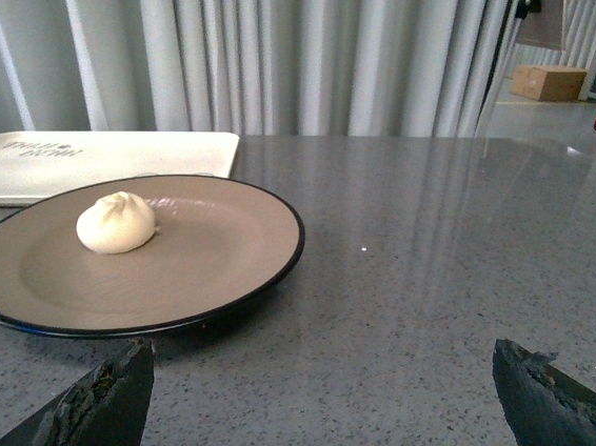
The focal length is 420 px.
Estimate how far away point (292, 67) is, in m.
0.690
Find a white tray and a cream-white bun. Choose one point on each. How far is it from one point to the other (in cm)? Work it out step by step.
White tray: pixel (19, 167), depth ≈ 55.9 cm
Cream-white bun: pixel (119, 223), depth ≈ 30.4 cm
Difference in the image plane ≈ 25.3 cm
Depth difference = 55.9 − 30.4 = 25.5 cm
Straight-line distance = √(difference in the image plane² + depth difference²) = √(25.3² + 25.5²) = 35.9 cm
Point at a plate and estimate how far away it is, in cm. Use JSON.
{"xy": [227, 241], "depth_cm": 33.2}
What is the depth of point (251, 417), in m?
0.219
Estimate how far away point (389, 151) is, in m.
0.650
